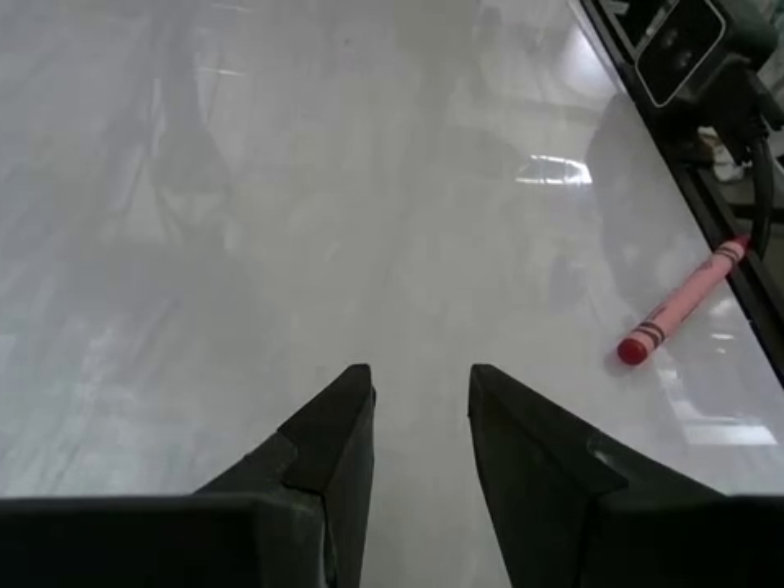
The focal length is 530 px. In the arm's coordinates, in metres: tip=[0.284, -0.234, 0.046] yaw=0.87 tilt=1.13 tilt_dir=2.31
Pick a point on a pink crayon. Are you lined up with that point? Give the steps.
Pink crayon: at (681, 301)
Going straight down, the gripper lands at: (374, 474)
Error right in the image ≈ 0.106 m
Error up in the image ≈ 0.066 m
Image right, in the arm's axes = (cos(yaw), sin(yaw)) = (cos(0.87), sin(0.87)) = (0.645, 0.764)
Image up, in the arm's axes = (-sin(yaw), cos(yaw)) = (-0.764, 0.645)
Move = error right × image right + error up × image up = 0.106 × (0.645, 0.764) + 0.066 × (-0.764, 0.645) = (0.018, 0.124) m
Goal = tip + move = (0.284, -0.234) + (0.018, 0.124) = (0.302, -0.110) m
Length of the move = √(0.018² + 0.124²) = 0.125 m
Lined up (within 0.02 m)? 0.125 ≥ 0.02, so no
